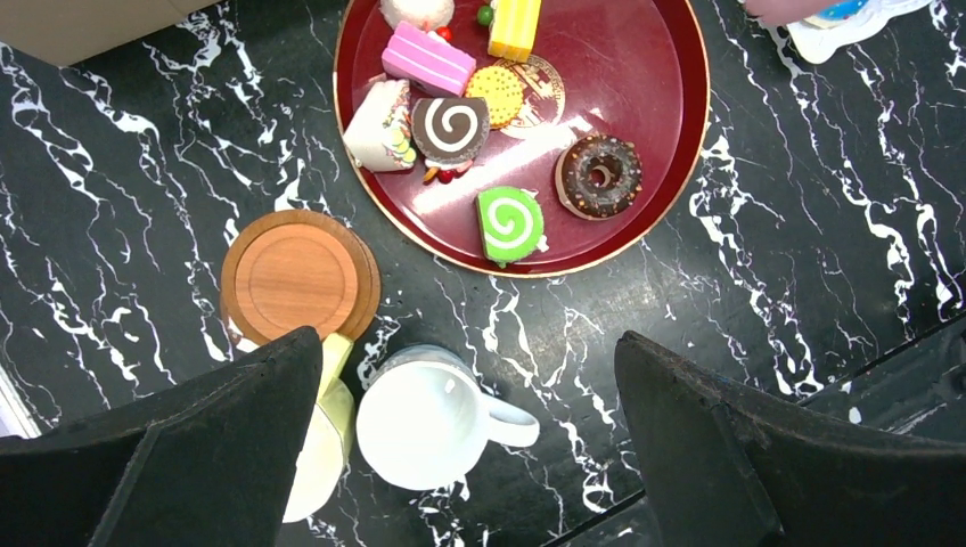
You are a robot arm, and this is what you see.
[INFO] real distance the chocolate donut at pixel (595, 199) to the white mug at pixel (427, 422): 21.0 cm.
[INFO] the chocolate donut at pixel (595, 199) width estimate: 6.8 cm.
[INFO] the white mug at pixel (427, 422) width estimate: 9.0 cm.
